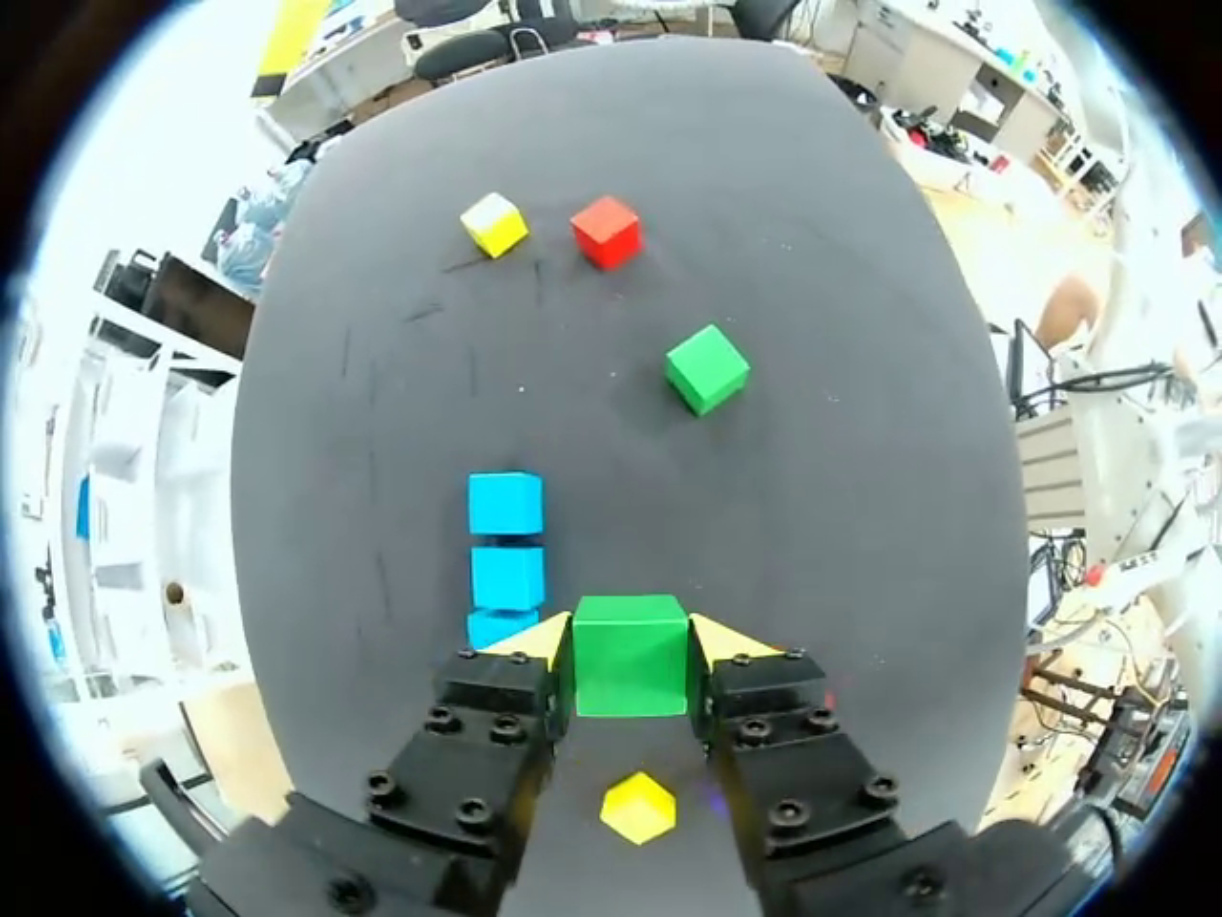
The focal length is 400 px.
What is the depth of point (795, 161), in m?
0.242
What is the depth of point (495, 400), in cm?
22.9
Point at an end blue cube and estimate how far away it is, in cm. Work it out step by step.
Position in the image: (503, 497)
Opposite edges: (505, 472), (505, 533)
Apparent span = 533 - 472 = 61 px
Actual span ≈ 3.0 cm
Depth = focal length × actual span / apparent span = 400 × 3.0 / 61 = 19.7 cm
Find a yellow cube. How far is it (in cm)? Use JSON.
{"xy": [493, 220], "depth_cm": 21.5}
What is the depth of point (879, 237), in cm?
22.7
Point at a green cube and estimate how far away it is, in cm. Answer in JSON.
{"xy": [631, 639], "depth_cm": 9.7}
